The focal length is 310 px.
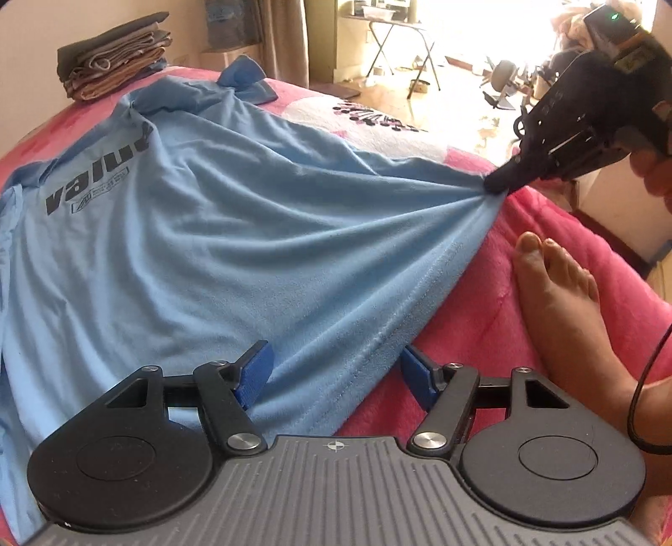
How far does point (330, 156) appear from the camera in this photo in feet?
0.824

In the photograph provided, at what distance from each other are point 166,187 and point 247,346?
157 millimetres

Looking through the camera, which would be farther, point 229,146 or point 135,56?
point 135,56

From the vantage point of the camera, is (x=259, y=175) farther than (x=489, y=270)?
Yes

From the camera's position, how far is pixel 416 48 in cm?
193.5

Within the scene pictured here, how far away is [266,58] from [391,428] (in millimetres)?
1717

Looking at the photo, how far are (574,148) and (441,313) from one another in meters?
0.169

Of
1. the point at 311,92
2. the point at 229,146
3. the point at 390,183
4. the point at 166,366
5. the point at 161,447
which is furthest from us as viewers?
the point at 311,92

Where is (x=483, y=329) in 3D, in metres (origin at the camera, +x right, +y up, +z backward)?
(0.089, -0.032, -0.173)

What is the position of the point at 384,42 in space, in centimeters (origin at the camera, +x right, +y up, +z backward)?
(29.7, 144.6, -153.0)

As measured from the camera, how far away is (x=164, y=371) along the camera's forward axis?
0.467 feet

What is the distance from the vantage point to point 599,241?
22.4 cm

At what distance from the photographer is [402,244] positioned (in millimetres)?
190

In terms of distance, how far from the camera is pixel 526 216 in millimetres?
235

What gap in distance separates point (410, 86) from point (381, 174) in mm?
1832

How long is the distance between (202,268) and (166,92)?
0.292 metres

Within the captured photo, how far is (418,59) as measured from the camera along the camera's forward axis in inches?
80.18

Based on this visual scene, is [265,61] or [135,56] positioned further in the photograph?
[265,61]

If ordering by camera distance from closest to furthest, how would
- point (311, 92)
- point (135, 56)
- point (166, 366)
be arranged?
1. point (166, 366)
2. point (311, 92)
3. point (135, 56)

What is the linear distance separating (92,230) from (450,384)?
277 mm

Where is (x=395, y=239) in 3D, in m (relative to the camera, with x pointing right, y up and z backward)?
(0.037, 0.023, -0.193)

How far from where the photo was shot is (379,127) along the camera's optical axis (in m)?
0.298

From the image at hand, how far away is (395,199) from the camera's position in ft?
0.717
